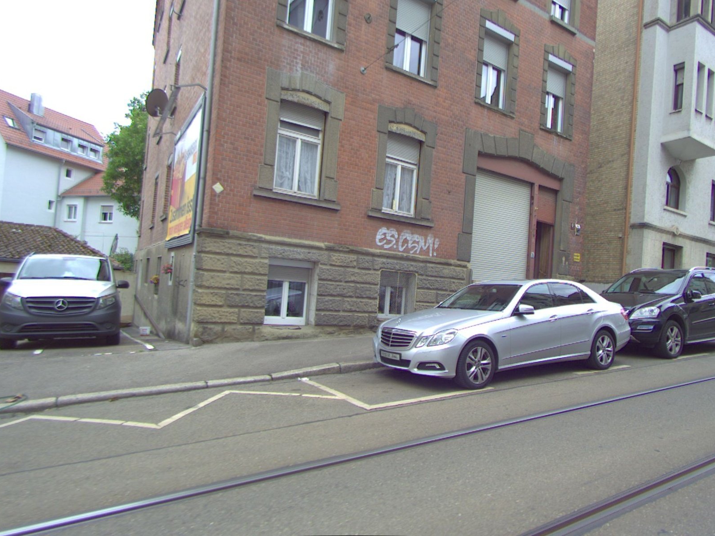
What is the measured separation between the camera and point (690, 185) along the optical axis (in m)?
17.8

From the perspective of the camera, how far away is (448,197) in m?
11.1

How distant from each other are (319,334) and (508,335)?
4.09 meters

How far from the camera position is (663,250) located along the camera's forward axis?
17807 mm

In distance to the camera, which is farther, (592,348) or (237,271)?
(237,271)

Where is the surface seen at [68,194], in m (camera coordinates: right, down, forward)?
(-23.22, -5.64, 35.23)

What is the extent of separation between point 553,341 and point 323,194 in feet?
16.9

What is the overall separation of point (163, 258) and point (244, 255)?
15.8 feet

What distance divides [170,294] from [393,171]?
19.9 ft

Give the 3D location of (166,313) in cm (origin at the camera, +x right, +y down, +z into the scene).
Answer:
(-469, 107, 1077)

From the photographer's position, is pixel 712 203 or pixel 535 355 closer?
pixel 535 355

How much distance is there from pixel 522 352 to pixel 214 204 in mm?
5811

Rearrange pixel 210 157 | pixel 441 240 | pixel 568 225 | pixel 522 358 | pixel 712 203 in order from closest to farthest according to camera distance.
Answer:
pixel 522 358 → pixel 210 157 → pixel 441 240 → pixel 568 225 → pixel 712 203

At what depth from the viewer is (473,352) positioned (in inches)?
229

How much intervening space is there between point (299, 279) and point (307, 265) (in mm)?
488

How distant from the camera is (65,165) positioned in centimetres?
3613

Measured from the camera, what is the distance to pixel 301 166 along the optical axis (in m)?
9.42

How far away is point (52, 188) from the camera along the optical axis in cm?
3516

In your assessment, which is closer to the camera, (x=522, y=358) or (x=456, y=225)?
(x=522, y=358)

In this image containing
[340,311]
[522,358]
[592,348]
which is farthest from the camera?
[340,311]

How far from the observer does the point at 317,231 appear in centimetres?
918

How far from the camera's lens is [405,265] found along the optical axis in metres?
10.3

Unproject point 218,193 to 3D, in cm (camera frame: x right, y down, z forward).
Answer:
(-258, -132, 816)
